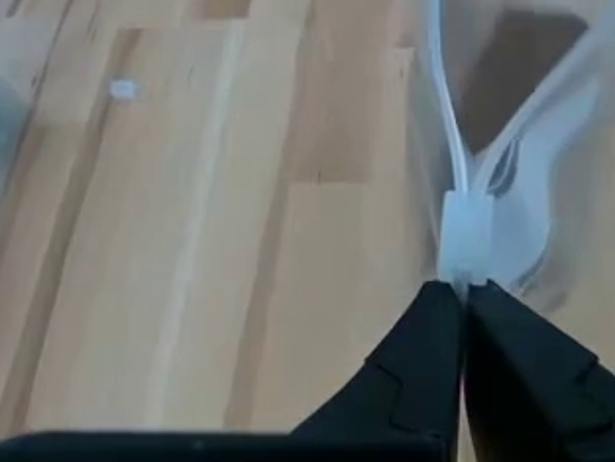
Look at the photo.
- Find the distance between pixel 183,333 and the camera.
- 31.6 centimetres
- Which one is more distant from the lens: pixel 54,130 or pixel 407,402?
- Pixel 54,130
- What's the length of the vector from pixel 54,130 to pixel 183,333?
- 16.0 centimetres
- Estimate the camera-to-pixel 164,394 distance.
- 30.7 centimetres
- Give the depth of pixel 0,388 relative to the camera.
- 33.1 centimetres
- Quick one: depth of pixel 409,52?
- 34.7 centimetres
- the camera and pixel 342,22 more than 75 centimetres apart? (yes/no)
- No
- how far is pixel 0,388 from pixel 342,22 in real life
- 26.3 centimetres
